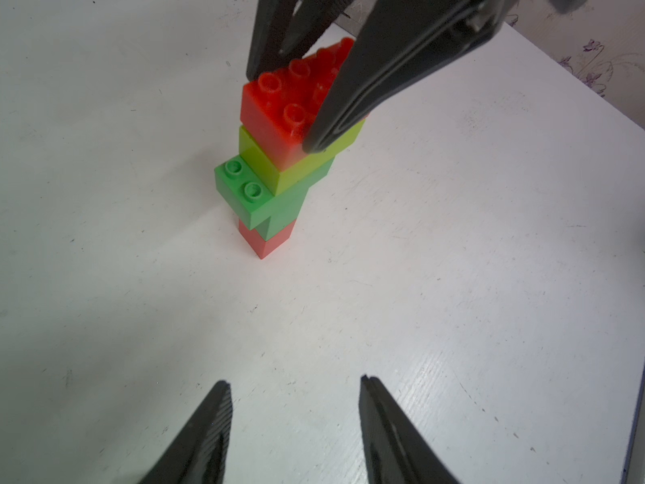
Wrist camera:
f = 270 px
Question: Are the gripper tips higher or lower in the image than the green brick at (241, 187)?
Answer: lower

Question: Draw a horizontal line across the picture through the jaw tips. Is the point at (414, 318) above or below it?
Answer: above

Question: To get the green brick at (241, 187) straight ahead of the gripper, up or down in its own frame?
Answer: up

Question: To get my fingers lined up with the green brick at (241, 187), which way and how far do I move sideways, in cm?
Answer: 3.1 centimetres left

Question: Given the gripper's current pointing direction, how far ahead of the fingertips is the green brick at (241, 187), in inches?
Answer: 3.0 inches

